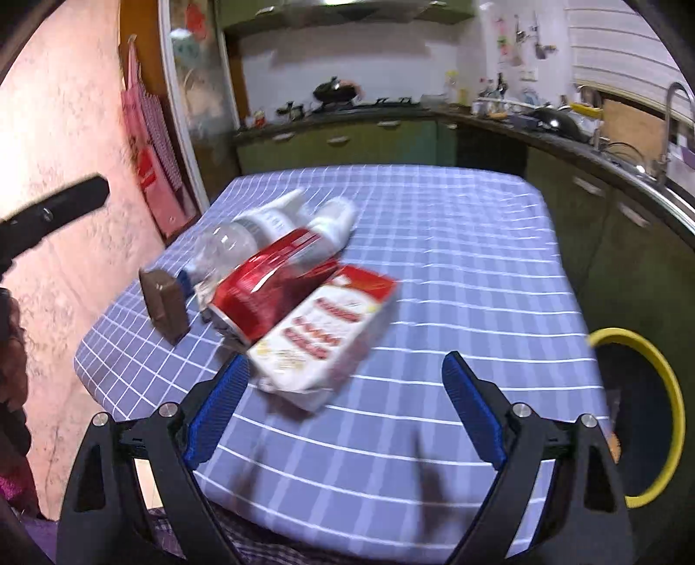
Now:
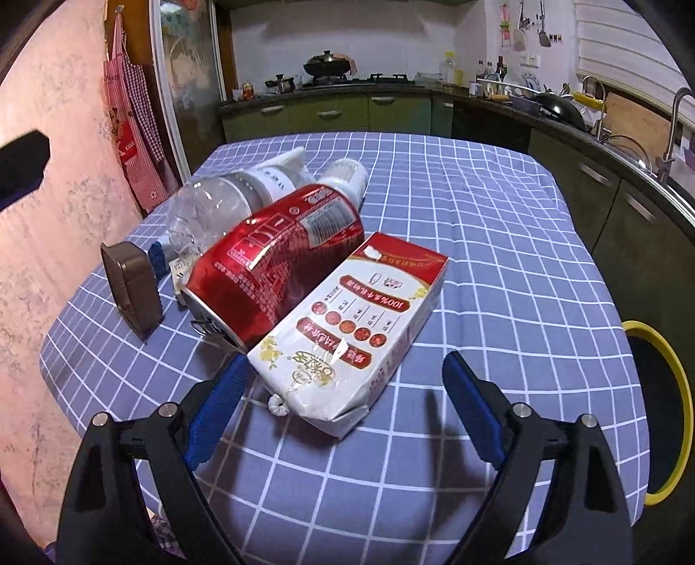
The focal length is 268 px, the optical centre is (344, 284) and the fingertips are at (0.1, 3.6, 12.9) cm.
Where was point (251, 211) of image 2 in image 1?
[256, 249]
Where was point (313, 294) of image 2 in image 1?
[295, 311]
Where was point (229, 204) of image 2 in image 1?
[240, 244]
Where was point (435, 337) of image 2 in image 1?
[391, 342]
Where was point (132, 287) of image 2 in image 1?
[168, 305]
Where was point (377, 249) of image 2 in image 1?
[345, 277]
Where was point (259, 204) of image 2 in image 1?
[263, 243]
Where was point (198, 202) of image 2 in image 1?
[218, 243]
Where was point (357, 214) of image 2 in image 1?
[337, 250]
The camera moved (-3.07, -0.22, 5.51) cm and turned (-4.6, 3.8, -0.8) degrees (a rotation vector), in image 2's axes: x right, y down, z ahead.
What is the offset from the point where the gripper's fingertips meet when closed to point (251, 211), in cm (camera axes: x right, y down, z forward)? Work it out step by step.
In image 1: (256, 249)
Lens distortion: too large to triangulate
Depth ≈ 15.7 cm
Right of the camera ≈ -5.9 cm
Down from the camera ≈ -4.6 cm
From the fingertips = (right, down, depth) − fingertips = (-5.9, -4.6, 15.7) − (0.1, 3.6, 12.9) = (-6.0, -8.2, 2.8) cm
Would closing now pinch that exact spot? no
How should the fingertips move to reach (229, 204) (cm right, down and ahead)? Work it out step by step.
In image 1: (240, 244)
Lens distortion: too large to triangulate
Depth ≈ 14.7 cm
Right of the camera ≈ -7.0 cm
Down from the camera ≈ -4.8 cm
From the fingertips = (right, down, depth) − fingertips = (-7.0, -4.8, 14.7) − (0.1, 3.6, 12.9) = (-7.1, -8.4, 1.8) cm
Would closing now pinch that exact spot? no
